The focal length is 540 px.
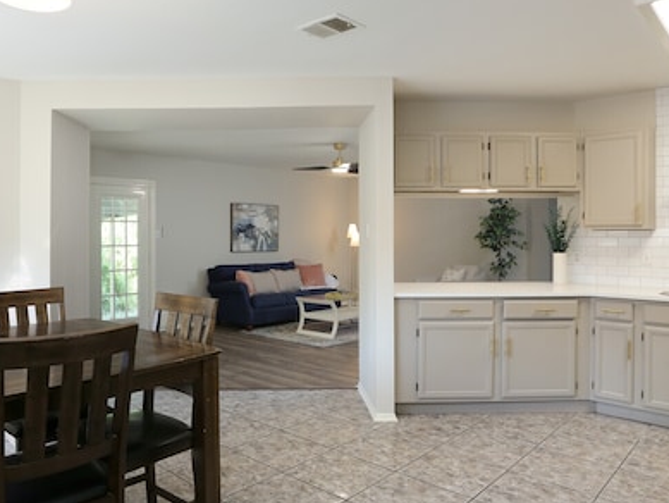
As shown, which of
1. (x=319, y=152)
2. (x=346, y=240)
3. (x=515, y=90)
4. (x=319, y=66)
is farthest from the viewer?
(x=346, y=240)

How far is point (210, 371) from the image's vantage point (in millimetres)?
1936

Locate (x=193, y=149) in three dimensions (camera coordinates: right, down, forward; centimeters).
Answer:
(-179, -129, 658)

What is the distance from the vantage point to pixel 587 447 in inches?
135

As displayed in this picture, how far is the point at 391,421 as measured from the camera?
12.3 feet

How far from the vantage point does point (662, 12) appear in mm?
2929

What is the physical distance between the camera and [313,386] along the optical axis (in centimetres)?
455

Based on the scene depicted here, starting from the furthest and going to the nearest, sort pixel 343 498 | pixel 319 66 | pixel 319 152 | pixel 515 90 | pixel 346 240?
pixel 346 240
pixel 319 152
pixel 515 90
pixel 319 66
pixel 343 498

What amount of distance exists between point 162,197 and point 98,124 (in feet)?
10.4

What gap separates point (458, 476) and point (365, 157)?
2255mm

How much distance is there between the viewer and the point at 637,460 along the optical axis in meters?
3.26

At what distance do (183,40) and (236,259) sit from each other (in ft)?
18.1

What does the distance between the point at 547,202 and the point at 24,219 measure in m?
4.34

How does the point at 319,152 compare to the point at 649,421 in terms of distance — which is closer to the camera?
the point at 649,421

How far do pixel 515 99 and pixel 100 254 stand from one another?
4.93 m

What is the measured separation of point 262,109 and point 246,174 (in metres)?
4.78

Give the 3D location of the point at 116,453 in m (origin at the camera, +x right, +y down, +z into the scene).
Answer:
(-0.68, 0.62, 1.58)

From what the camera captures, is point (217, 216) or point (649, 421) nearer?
point (649, 421)

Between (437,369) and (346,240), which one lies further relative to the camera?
(346,240)

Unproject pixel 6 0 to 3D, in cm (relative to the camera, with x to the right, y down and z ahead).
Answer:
(-116, -88, 175)

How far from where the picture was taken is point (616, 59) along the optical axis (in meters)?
3.53

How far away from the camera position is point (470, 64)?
351 cm

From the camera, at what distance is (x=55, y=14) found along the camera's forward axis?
8.13 ft
